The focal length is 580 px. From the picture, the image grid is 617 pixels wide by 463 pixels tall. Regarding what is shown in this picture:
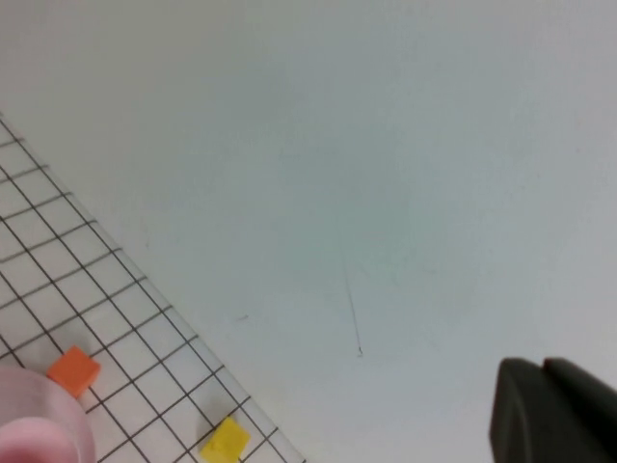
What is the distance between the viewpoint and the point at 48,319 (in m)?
0.63

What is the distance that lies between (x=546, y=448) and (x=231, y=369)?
62.2cm

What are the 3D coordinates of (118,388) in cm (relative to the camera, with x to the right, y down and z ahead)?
(-19.5, 16.0, 62.6)

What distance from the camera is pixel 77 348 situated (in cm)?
59.6

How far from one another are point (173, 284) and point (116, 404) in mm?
145

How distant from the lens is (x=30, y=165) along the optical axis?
2.369ft

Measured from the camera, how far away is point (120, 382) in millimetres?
631

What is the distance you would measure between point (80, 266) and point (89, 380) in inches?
5.90

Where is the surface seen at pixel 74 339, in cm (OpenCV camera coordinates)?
(-24.4, 10.9, 63.4)

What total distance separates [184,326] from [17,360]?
0.594ft

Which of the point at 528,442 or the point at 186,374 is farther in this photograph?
the point at 186,374

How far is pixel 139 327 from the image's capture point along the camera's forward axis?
674mm

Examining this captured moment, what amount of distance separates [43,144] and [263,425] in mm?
433

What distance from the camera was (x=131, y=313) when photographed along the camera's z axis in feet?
2.22

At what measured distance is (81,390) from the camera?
584 millimetres

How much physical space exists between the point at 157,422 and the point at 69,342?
0.415 feet

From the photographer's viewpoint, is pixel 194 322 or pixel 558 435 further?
pixel 194 322

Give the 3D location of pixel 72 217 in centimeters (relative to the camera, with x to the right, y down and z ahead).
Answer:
(-27.6, -2.5, 71.1)

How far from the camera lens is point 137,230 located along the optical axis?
0.68m

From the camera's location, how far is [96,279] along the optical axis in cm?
68.1

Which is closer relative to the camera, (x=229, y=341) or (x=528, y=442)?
(x=528, y=442)
